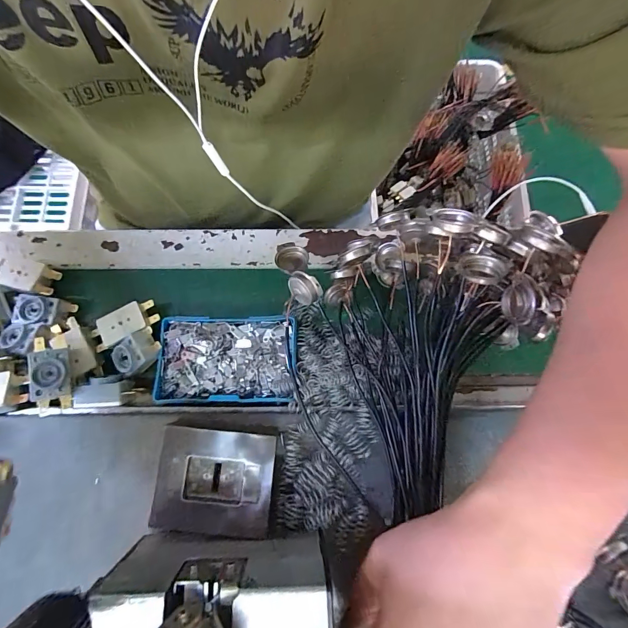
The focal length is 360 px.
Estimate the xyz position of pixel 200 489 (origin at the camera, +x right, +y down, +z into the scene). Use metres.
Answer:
(-0.081, 0.123, 0.265)

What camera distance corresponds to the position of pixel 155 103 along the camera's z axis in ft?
0.84

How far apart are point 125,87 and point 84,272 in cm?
17.1

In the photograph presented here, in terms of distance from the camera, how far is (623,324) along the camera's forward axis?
203 mm

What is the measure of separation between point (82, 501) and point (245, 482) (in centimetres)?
12.8

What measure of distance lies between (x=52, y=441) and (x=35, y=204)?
0.48m

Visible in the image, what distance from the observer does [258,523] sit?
25.6 cm

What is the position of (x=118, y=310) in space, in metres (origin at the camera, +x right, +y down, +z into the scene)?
(-0.170, -0.005, 0.308)

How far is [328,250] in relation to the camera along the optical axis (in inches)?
13.90

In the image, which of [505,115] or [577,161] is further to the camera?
[505,115]

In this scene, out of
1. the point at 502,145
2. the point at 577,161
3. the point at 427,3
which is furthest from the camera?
the point at 502,145

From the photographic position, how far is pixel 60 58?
207 millimetres

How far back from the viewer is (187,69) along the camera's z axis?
8.68 inches

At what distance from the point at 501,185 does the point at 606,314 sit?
66.9cm

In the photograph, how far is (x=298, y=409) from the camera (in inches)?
11.48

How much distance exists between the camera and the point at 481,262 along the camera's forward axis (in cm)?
23.6

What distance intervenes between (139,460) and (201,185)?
9.35 inches

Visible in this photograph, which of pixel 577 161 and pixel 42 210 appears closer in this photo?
pixel 42 210

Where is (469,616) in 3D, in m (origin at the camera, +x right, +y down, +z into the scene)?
(0.069, 0.134, 0.175)

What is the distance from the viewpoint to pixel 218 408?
0.30 metres

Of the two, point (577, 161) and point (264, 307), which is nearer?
point (264, 307)

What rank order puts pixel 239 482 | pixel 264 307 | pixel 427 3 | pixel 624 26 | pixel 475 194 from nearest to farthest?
pixel 624 26 < pixel 427 3 < pixel 239 482 < pixel 264 307 < pixel 475 194

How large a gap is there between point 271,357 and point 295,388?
0.03 m
